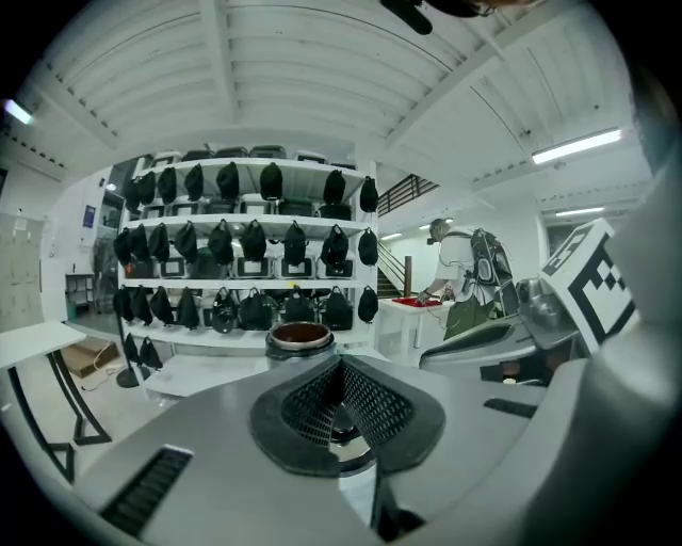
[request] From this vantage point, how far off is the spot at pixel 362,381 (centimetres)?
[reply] 7.9 centimetres
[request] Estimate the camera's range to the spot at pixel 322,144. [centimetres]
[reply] 164.3 centimetres
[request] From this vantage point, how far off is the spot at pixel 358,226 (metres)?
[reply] 1.120 metres
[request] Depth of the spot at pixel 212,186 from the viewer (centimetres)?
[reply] 107.1 centimetres
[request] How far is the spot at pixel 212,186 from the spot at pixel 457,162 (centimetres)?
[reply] 329.2 centimetres
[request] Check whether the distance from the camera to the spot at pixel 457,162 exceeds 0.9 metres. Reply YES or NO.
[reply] YES
